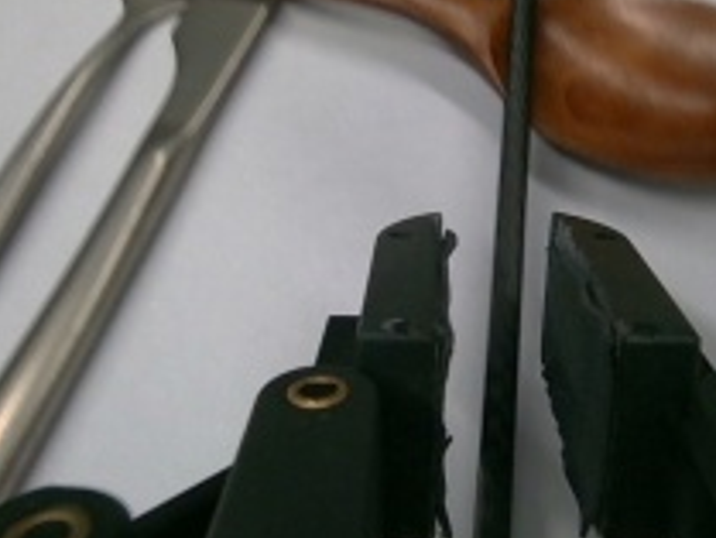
Seen from the camera, the fork at x=5, y=203 lies further off than the wooden spoon at x=652, y=80 by about 29 mm.
The z-distance from the camera to point x=560, y=231 is 93 mm.
Checking point x=560, y=334 against point x=220, y=63, the one with less depth is point x=560, y=334.
The thin black chopstick at x=515, y=118 sits 137 mm from the camera.
